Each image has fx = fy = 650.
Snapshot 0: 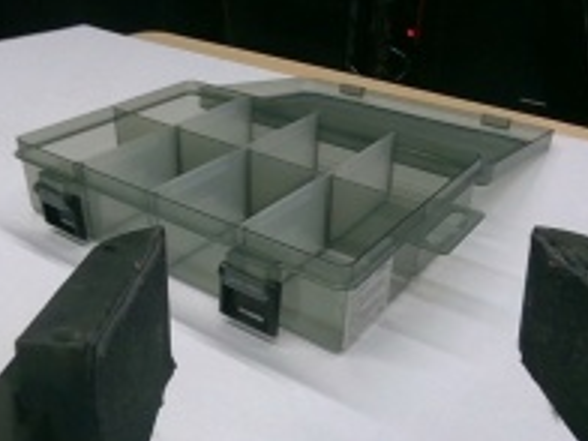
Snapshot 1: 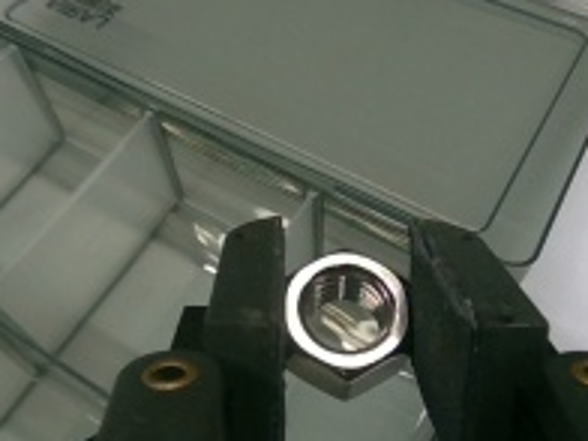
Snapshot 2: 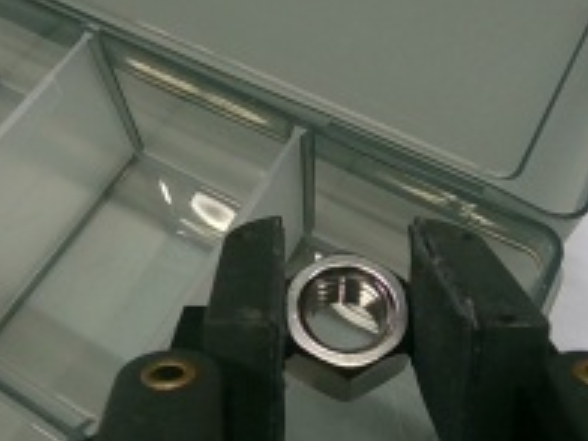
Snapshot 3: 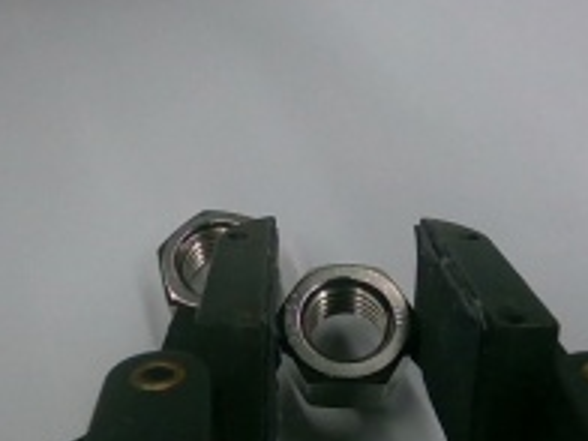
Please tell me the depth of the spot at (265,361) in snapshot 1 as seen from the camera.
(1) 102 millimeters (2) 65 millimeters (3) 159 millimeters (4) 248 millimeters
2
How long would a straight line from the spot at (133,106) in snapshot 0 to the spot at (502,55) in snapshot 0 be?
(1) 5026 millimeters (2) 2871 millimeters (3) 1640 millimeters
3
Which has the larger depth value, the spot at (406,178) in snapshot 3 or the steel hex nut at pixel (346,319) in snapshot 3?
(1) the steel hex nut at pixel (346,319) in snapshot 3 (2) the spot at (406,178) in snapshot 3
2
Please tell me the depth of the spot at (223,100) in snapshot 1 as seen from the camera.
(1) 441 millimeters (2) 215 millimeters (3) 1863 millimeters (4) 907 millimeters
2
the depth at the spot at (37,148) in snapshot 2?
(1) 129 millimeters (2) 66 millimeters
1
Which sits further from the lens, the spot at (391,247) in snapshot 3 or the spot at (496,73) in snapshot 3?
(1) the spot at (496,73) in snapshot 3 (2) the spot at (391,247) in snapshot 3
1
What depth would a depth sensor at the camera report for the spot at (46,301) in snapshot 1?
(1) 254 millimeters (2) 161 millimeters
2
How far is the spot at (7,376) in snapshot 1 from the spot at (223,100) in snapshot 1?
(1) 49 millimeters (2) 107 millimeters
2
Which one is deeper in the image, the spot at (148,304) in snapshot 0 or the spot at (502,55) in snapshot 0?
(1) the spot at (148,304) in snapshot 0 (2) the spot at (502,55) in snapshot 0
2
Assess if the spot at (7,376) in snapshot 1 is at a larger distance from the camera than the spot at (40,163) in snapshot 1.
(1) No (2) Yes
1
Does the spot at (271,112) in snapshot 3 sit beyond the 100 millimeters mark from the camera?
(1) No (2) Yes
2
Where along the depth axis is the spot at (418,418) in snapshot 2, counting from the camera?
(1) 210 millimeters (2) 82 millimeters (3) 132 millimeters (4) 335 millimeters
3
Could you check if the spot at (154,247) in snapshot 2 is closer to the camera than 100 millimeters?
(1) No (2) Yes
1
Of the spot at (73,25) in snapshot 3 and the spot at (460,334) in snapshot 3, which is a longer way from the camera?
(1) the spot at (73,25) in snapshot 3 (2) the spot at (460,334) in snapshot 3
1
